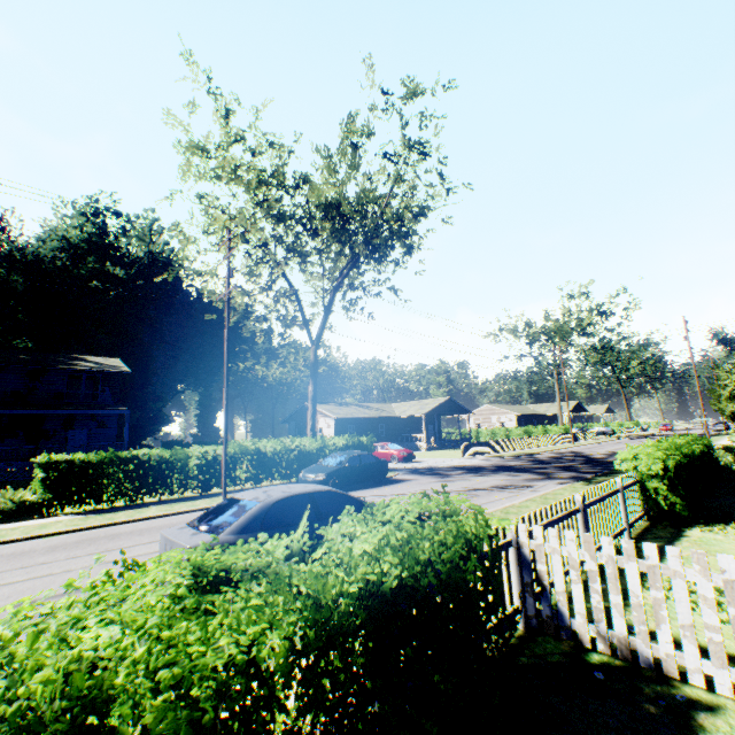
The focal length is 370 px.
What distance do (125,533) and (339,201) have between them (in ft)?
63.1

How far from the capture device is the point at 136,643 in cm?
160

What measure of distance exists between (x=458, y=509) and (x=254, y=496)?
12.6 feet

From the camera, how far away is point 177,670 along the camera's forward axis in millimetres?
1578

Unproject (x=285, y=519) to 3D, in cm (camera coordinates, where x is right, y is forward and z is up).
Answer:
(-136, 610, -252)

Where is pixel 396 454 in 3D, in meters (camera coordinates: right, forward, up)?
(2.35, 29.53, -6.97)

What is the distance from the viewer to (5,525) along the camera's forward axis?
40.3 ft

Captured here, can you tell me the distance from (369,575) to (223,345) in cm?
5709

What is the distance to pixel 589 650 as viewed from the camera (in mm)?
4215

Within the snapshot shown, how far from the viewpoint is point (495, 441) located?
3547cm

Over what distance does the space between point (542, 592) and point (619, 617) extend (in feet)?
2.68

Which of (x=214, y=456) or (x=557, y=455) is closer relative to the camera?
(x=214, y=456)

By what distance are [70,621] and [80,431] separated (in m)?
35.3

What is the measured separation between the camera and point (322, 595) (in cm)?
210

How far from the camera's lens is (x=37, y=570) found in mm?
7895

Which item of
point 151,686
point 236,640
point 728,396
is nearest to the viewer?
point 151,686

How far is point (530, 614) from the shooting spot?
4668 millimetres

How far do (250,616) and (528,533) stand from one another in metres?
4.50

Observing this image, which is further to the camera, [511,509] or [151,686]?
[511,509]

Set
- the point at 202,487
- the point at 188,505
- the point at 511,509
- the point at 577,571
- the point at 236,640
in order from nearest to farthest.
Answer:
the point at 236,640
the point at 577,571
the point at 511,509
the point at 188,505
the point at 202,487

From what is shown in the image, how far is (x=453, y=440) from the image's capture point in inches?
1912

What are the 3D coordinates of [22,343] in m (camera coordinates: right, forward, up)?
(-47.01, 50.06, 3.21)

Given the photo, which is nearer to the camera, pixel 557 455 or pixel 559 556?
pixel 559 556
